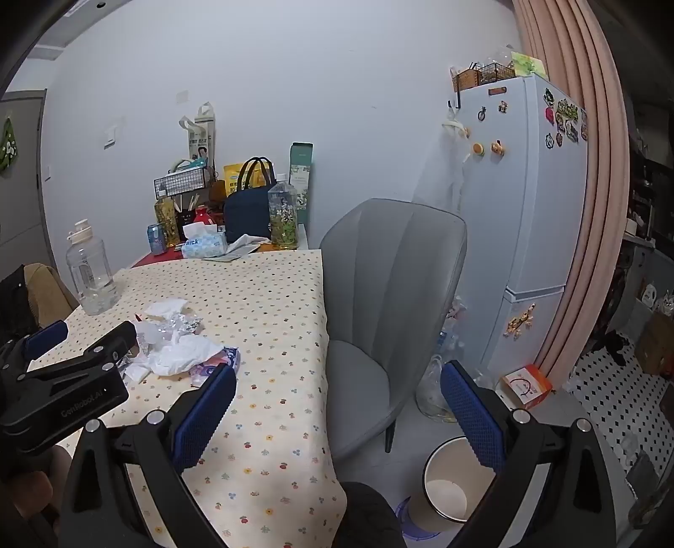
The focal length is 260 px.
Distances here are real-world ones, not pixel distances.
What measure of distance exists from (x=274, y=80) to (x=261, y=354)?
114.0 centimetres

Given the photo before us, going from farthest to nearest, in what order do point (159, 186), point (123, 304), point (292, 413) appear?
point (159, 186) → point (123, 304) → point (292, 413)

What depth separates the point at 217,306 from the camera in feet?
1.569

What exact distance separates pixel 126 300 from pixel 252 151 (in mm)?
826

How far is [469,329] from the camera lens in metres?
1.125

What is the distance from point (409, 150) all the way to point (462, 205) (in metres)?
0.360

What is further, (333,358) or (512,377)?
(512,377)

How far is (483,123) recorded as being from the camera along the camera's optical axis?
2.590ft

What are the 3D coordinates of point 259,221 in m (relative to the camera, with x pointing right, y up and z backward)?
(-0.255, 0.223, -0.804)

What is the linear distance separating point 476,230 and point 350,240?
0.630m

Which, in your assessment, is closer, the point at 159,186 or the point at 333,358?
the point at 333,358

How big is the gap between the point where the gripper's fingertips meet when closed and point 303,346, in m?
0.261

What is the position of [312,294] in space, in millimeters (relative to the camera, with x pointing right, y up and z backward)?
(-50, -12, -529)

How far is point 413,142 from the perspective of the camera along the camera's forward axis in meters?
1.048

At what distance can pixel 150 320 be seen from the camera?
426 mm

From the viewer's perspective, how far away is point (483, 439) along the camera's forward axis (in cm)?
6.7

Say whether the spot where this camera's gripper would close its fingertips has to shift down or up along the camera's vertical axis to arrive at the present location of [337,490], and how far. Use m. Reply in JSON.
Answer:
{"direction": "down", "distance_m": 0.174}

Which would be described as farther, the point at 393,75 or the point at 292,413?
the point at 393,75

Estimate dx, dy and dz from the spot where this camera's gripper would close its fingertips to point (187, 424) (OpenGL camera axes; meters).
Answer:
(-0.049, -0.007, 0.065)

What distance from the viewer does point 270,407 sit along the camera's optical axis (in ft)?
0.911

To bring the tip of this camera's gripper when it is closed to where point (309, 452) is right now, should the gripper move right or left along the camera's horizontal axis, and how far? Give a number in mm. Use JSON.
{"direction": "left", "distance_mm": 29}

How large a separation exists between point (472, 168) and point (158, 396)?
4.209ft

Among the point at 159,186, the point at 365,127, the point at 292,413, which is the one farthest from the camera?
the point at 365,127

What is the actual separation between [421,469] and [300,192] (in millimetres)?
1239

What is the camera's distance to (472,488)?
513mm

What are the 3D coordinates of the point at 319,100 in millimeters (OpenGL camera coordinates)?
(-78, 832, -921)

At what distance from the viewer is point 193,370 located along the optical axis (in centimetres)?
29.4
